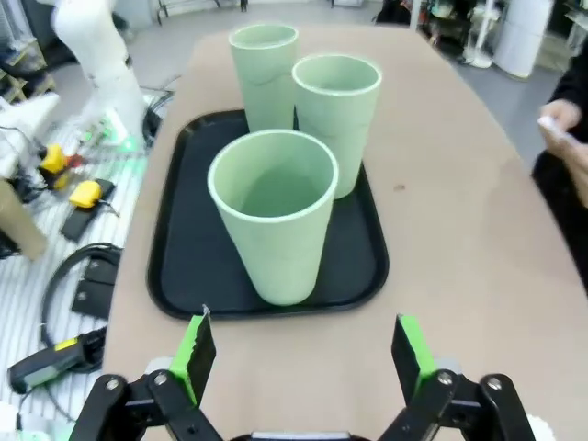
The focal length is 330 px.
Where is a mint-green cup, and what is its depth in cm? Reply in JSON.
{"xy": [342, 121], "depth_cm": 30.3}
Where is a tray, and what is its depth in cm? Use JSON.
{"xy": [195, 270], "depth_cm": 35.6}
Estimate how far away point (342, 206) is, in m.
0.40
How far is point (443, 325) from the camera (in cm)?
31.5
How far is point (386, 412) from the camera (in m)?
0.27
